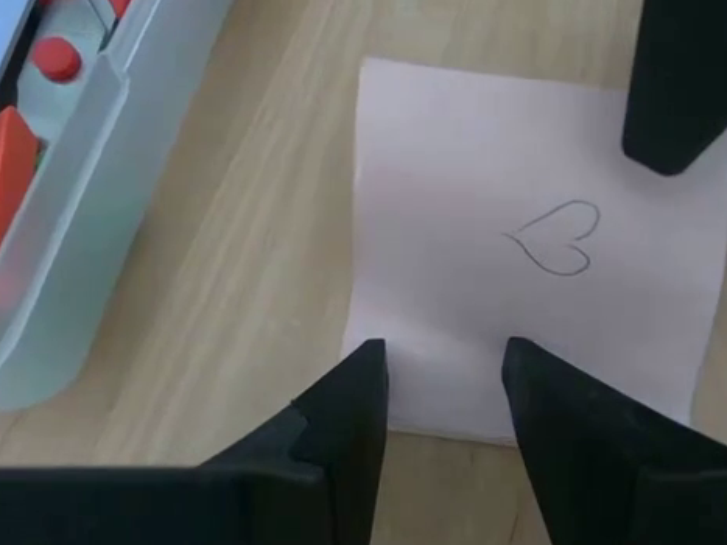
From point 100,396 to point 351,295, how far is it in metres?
0.050

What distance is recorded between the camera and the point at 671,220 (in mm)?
93

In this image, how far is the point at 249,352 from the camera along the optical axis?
9.5 centimetres

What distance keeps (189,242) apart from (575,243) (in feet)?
0.250

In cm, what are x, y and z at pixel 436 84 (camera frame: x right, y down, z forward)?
(1.6, -4.0, 10.7)

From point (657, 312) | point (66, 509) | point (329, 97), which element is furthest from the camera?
point (329, 97)

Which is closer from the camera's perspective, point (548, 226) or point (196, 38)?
point (548, 226)

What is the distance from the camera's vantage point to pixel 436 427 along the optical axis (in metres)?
0.092

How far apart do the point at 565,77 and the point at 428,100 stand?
32 millimetres

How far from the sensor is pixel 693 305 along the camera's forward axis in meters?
0.090

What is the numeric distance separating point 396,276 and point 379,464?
0.115ft

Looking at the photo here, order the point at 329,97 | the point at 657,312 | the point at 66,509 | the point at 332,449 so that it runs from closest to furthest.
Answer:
the point at 66,509 < the point at 332,449 < the point at 657,312 < the point at 329,97

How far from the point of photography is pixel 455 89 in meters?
0.107

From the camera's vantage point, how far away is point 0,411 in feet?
0.319

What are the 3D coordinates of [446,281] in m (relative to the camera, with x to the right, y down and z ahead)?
(0.016, 0.002, 0.098)

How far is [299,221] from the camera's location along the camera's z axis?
0.102 metres

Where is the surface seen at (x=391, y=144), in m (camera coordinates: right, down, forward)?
(0.006, -0.026, 0.103)

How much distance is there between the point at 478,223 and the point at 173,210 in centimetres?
6.2

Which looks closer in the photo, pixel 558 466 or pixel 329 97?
pixel 558 466

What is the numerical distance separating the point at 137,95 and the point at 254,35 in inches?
1.19

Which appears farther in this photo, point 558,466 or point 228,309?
point 228,309

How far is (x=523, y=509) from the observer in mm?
86

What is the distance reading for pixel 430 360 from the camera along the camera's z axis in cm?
9.6
